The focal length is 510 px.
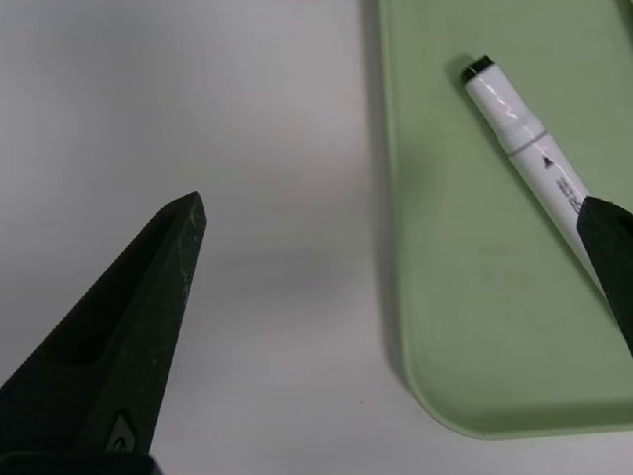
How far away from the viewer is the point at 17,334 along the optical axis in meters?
0.219

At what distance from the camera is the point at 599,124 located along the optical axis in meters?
0.192

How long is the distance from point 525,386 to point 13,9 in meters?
0.261

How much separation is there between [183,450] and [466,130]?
175 millimetres

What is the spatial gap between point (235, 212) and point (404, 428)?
0.367ft

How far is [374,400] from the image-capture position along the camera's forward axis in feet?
0.676

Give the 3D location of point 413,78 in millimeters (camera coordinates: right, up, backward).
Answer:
(39, 63, -198)

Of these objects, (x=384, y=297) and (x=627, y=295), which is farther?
(x=384, y=297)

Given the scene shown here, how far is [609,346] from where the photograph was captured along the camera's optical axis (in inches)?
7.63

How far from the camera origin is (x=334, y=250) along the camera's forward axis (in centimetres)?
20.5

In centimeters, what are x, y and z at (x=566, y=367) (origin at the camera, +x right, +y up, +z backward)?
(10.0, -5.2, -19.6)

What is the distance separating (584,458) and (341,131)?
0.165 meters

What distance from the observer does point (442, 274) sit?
0.655 feet

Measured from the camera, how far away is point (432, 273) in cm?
20.0

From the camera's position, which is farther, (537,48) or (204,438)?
(204,438)

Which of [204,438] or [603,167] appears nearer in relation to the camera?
[603,167]

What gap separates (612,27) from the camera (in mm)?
190

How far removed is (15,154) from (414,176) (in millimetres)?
165

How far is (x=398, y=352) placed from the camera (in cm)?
20.4

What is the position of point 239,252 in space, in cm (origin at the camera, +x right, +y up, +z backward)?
(-3.1, -0.6, -20.9)

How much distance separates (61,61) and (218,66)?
66mm
